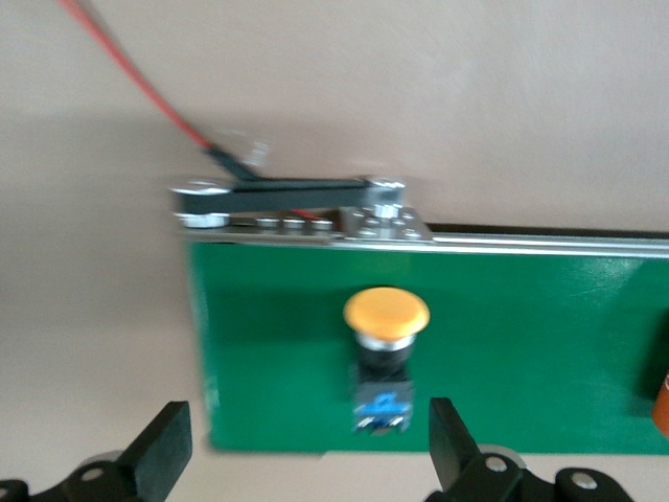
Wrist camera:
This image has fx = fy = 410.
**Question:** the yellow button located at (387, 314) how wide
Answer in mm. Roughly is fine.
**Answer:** 30

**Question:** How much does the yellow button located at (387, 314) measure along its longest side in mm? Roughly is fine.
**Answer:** 43

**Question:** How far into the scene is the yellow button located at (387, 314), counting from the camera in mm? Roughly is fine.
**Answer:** 212

